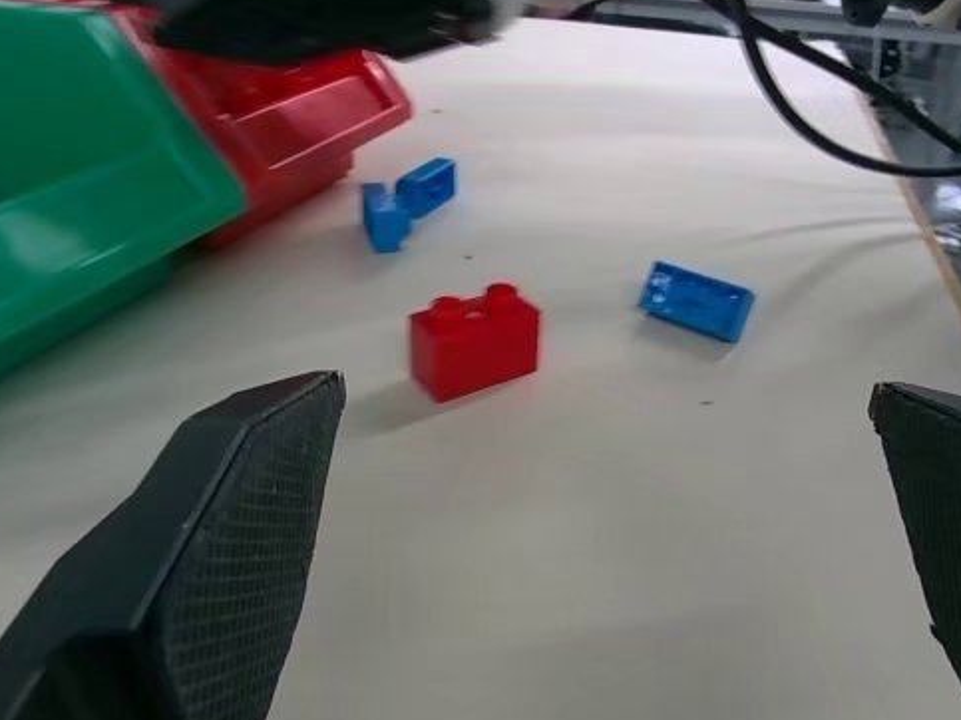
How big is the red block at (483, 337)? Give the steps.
Physical size ≈ 3.6 cm
Edges: (410, 358), (541, 321)
Size in pixels = √((541 - 410)² + (358 - 321)²) = 136 px
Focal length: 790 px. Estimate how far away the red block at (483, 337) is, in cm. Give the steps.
Distance from the camera = focal length × physical size / size in pixels = 790 × 3.6 / 136 = 20.9 cm
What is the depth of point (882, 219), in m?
0.33
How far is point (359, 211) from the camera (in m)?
0.32
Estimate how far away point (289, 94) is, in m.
0.29
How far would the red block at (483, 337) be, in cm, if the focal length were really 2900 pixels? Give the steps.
Distance from the camera = focal length × physical size / size in pixels = 2900 × 3.6 / 136 = 76.8 cm
